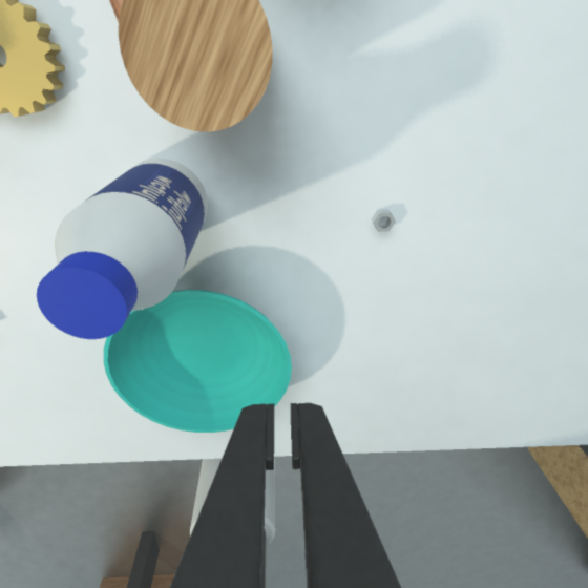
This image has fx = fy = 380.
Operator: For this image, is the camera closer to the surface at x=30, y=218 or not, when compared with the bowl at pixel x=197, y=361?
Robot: yes
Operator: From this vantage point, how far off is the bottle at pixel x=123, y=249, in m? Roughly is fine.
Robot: 0.14
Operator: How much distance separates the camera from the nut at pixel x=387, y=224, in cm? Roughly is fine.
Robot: 25
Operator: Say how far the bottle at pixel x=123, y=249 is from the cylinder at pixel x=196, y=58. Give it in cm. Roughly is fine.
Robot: 8
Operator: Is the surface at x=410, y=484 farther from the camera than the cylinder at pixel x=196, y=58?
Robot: yes
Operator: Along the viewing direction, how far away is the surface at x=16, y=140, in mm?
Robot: 217
